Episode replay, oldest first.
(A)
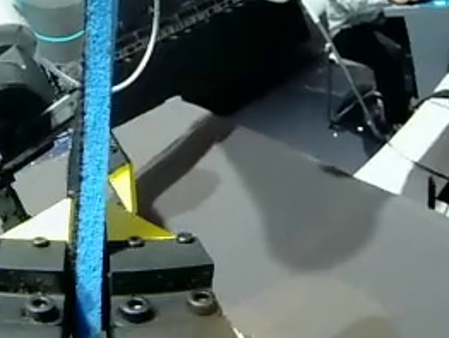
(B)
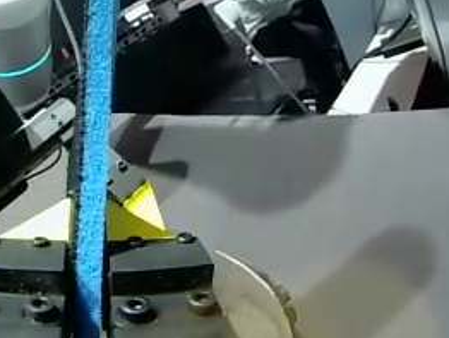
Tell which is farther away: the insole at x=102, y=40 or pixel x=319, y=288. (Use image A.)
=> pixel x=319, y=288
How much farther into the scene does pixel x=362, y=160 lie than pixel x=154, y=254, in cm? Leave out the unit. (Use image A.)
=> 165.2
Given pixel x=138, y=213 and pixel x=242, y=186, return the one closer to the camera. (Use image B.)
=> pixel x=138, y=213
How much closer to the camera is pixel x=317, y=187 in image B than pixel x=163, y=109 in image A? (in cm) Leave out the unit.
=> 65.0
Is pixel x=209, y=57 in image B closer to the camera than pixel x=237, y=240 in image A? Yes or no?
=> No
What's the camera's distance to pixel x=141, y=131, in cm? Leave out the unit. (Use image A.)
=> 86.9
